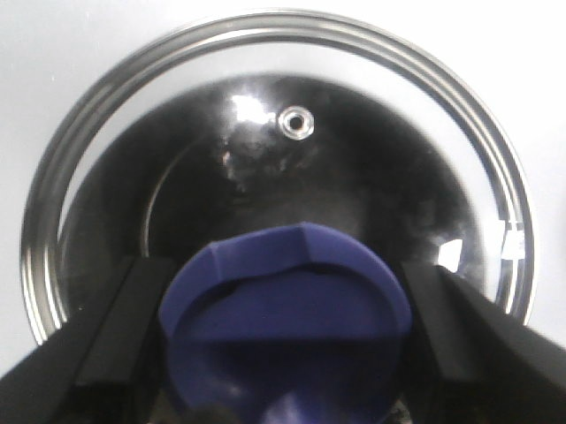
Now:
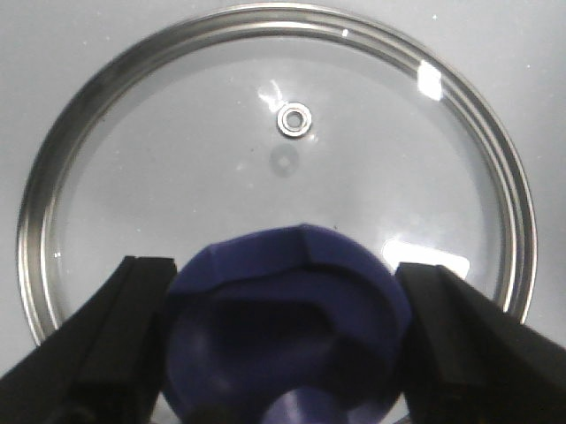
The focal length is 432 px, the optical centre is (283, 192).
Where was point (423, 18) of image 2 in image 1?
out of view
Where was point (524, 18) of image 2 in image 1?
[21, 153]
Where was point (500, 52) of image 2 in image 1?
[15, 174]
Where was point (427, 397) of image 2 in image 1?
on the gripper
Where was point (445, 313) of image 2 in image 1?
on the gripper
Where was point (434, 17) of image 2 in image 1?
out of view
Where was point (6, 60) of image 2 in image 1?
out of view
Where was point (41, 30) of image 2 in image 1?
out of view
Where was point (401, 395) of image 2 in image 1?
on the gripper
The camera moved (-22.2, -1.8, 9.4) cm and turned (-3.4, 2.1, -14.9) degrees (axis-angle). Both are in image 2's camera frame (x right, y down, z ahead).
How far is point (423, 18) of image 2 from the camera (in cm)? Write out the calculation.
Same point in image 1: out of view, so can't triangulate
Depth ≈ 14.2 cm
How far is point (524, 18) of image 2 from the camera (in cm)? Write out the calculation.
Same point in image 1: (21, 153)
Lens distortion: small
Without the rotation = (21, 153) rotated by (3.4, -2.1, 14.9) degrees = (19, 55)
Parallax in x = 19 − 524 = -505 px
Pixels from centre = 19 − 283 = -264 px
Depth = (focal length × move right − pixels from centre × move ahead) ÷ parallax = (432 × (-22.2) − (-264) × 9.4) ÷ (-505) = (-9590.4 − (-2481.6)) ÷ (-505) = -7108.8 ÷ (-505) = 14.1 cm
